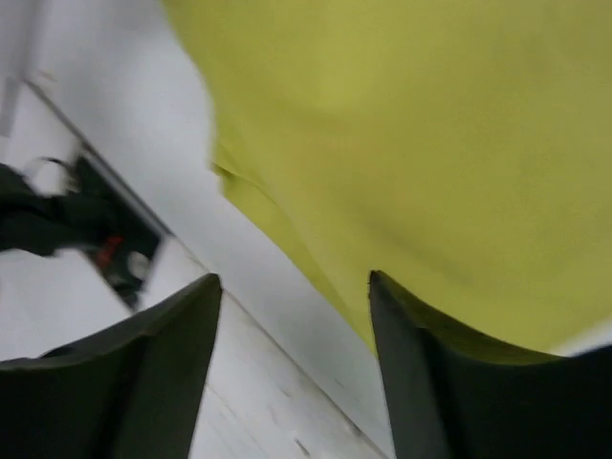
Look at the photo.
- How much distance separates the camera from the hem at column 330, row 293, in centimetres? Return JSON.
- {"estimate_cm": 29.5}
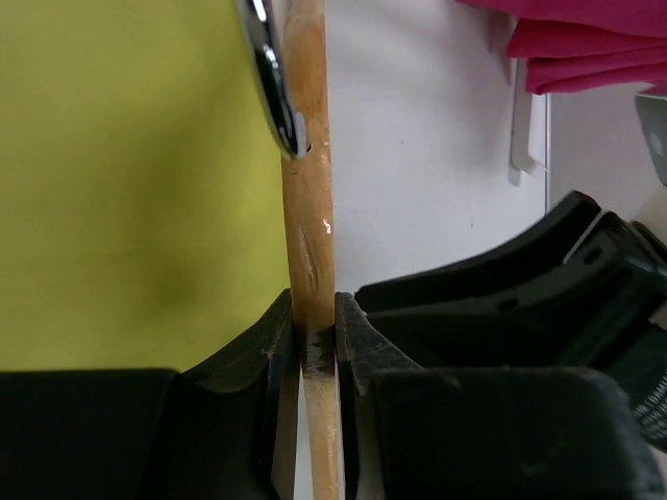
- How much distance separates the camera from the surface at column 378, row 119, in centimetres? Return JSON.
- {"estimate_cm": 30.2}
